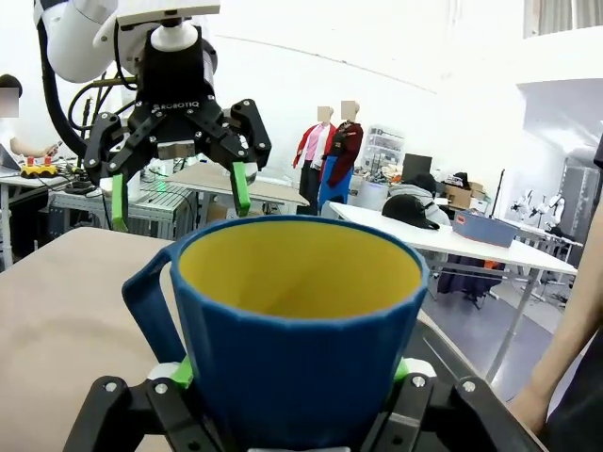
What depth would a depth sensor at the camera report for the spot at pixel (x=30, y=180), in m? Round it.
1.2 m

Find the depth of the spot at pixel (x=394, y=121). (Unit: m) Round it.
4.5 m

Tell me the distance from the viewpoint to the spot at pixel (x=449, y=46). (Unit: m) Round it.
4.4 m

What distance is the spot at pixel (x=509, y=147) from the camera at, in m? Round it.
3.9 m

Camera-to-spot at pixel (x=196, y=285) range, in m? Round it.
0.1 m

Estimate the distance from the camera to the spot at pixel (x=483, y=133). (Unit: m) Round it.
4.2 m

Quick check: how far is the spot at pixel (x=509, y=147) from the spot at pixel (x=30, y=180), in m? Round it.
5.0 m

